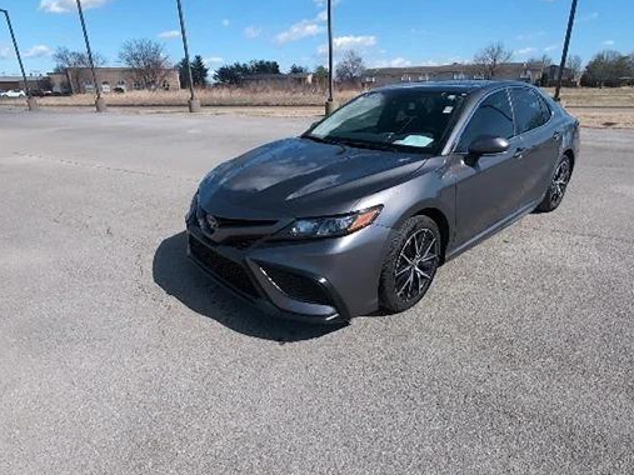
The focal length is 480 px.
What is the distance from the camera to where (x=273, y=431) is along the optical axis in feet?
7.68

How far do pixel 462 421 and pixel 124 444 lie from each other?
163 cm

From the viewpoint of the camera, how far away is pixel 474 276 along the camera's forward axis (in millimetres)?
3791

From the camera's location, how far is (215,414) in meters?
2.46

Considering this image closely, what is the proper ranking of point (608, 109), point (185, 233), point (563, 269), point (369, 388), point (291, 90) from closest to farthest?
1. point (369, 388)
2. point (563, 269)
3. point (185, 233)
4. point (608, 109)
5. point (291, 90)

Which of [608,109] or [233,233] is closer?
[233,233]

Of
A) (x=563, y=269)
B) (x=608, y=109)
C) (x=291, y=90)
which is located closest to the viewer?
(x=563, y=269)

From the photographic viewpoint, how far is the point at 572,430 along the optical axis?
225cm

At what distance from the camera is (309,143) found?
4163 mm

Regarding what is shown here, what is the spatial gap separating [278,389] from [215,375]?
15.3 inches

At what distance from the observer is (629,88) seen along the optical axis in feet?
235

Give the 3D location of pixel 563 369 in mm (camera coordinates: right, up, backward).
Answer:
(1399, -748, -2674)

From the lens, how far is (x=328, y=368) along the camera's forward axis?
2770 mm

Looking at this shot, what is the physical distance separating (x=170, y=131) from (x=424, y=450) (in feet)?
47.5

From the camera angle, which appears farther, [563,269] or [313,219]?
[563,269]

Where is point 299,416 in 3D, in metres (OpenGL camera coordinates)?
(-0.09, -0.90, -2.42)

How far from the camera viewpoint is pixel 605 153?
9.24m

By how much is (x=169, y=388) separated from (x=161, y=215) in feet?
11.2

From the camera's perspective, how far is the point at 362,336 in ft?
10.00

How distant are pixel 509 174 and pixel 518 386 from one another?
2.04 metres

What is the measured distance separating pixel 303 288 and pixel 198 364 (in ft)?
2.53

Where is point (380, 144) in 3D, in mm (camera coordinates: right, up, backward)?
(502, 734, -3708)

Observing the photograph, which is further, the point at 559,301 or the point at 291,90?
the point at 291,90
